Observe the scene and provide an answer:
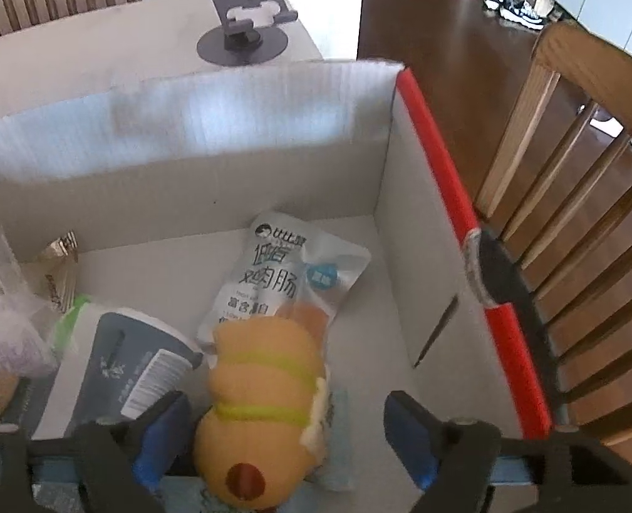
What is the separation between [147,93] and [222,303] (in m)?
0.113

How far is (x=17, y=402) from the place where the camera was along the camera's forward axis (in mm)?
150

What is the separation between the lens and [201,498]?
0.524ft

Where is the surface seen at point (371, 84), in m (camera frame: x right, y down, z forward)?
(0.025, -0.077, 0.199)

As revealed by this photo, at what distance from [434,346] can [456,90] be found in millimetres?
1618

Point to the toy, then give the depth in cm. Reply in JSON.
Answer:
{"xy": [262, 409], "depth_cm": 14.8}

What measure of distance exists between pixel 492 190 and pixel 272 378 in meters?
0.589

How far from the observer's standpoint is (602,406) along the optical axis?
2.965 ft

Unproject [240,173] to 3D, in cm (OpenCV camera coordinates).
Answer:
(-3.8, -4.3, 23.5)

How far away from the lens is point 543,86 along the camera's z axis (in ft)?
1.629

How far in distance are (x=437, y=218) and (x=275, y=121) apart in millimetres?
89

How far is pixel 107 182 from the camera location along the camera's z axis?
21.9 centimetres

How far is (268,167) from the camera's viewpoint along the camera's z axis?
23.4cm

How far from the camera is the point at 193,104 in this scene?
0.194 m

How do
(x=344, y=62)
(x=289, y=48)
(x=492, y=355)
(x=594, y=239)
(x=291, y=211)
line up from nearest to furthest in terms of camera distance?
1. (x=492, y=355)
2. (x=344, y=62)
3. (x=291, y=211)
4. (x=289, y=48)
5. (x=594, y=239)

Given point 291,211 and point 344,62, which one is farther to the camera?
point 291,211

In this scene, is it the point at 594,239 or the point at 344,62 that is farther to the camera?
the point at 594,239

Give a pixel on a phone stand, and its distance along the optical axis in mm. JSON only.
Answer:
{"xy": [244, 12], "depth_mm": 332}

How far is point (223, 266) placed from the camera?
0.256m
